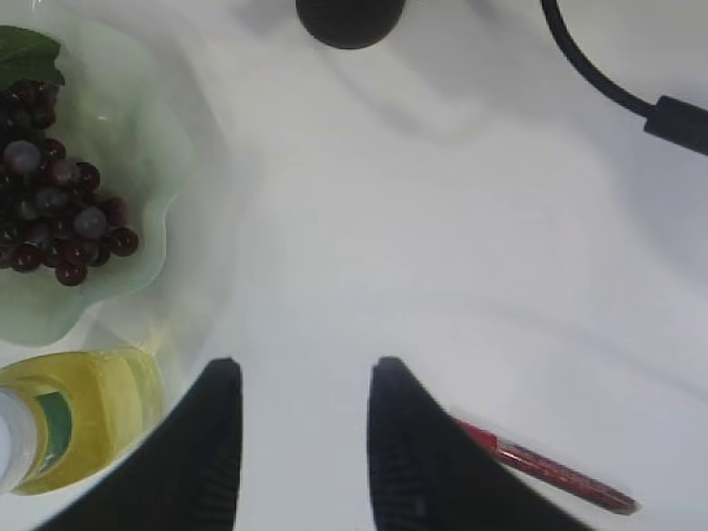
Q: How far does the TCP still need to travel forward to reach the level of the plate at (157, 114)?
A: 0.312 m
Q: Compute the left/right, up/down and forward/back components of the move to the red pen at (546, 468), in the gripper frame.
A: right by 0.157 m / down by 0.213 m / forward by 0.229 m
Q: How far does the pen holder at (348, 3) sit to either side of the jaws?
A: right by 0.030 m
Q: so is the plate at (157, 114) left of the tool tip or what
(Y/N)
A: Y
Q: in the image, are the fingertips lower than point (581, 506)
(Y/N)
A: N
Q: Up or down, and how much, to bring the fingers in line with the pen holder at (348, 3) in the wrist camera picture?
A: up by 0.064 m
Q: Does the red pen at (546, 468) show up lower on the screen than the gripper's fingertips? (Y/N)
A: Y
